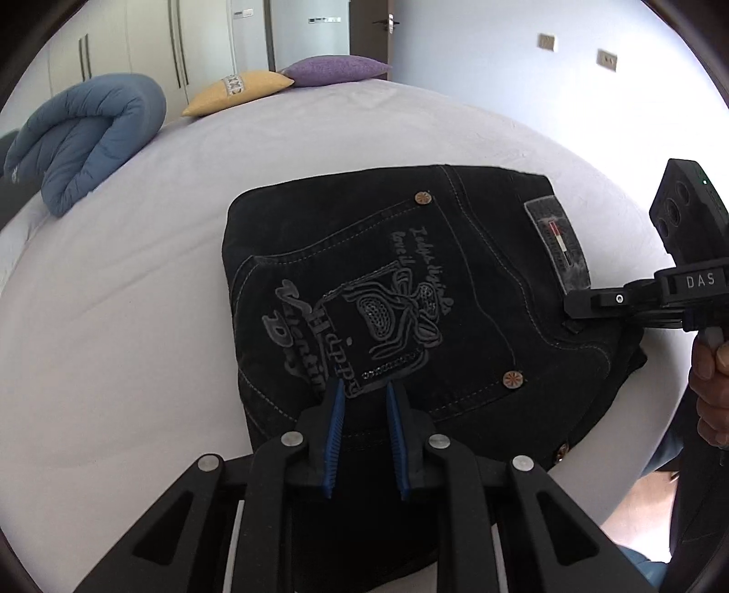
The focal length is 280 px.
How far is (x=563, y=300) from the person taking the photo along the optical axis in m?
0.15

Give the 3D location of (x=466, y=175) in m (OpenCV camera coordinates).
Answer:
(0.076, -0.104, 0.186)

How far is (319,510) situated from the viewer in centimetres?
9.3

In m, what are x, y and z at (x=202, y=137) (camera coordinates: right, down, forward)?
(-0.368, -0.395, 0.466)

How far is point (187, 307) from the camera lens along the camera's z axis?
0.16 m

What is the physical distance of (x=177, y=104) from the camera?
1411 millimetres

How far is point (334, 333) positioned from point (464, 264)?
0.08 meters

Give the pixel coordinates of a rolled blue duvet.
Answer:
(87, 137)

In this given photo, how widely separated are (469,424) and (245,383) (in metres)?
0.11

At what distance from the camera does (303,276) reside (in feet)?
0.50

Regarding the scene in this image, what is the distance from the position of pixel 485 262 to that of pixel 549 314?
0.173 ft

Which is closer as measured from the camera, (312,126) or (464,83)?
(312,126)

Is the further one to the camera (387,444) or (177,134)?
(177,134)

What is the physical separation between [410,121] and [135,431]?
52.6 centimetres

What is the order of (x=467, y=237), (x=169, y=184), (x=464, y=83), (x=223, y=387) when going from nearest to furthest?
1. (x=223, y=387)
2. (x=467, y=237)
3. (x=169, y=184)
4. (x=464, y=83)

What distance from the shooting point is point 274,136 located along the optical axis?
0.38 metres

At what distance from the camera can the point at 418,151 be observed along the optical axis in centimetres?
30.7

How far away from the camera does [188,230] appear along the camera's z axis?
223mm
